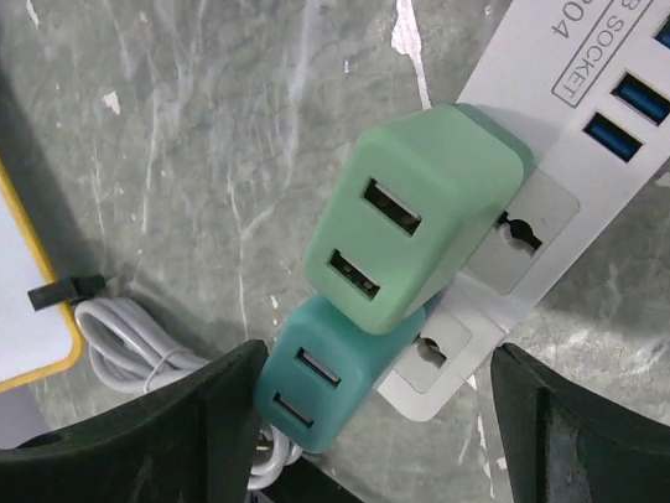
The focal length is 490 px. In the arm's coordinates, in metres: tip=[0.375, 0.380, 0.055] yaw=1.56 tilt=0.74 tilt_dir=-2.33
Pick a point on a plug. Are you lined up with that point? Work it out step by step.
Plug: pixel (323, 366)
Spot straight below the gripper: (390, 348)
Error right in the picture: about 0.004 m
Error up in the picture: about 0.013 m (measured parallel to the ground, though from here the point appears below the landing spot)
Picture right, in the arm's axes = (cos(yaw), sin(yaw)) = (cos(1.56), sin(1.56)) = (0.011, 1.000)
Picture up, in the arm's axes = (-sin(yaw), cos(yaw)) = (-1.000, 0.011)
Move = error right * picture right + error up * picture up = 0.004 * (0.011, 1.000) + 0.013 * (-1.000, 0.011) = (-0.013, 0.004) m
New position = tip + move = (0.375, 0.380) + (-0.013, 0.004) = (0.362, 0.384) m
Distance to move = sqrt((-0.013)^2 + 0.004^2) = 0.014 m
Lined up (within 0.02 m)? 0.014 < 0.02, so yes
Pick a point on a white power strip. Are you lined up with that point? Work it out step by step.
White power strip: pixel (557, 61)
Spot straight below the gripper: (390, 348)
Error right in the picture: about 0.038 m
Error up in the picture: about 0.080 m
Picture right, in the arm's axes = (cos(yaw), sin(yaw)) = (cos(1.56), sin(1.56)) = (0.011, 1.000)
Picture up, in the arm's axes = (-sin(yaw), cos(yaw)) = (-1.000, 0.011)
Move = error right * picture right + error up * picture up = 0.038 * (0.011, 1.000) + 0.080 * (-1.000, 0.011) = (-0.080, 0.039) m
New position = tip + move = (0.375, 0.380) + (-0.080, 0.039) = (0.295, 0.419) m
Distance to move = sqrt((-0.080)^2 + 0.039^2) = 0.089 m
Lined up (within 0.02 m)? 0.089 >= 0.02, so no
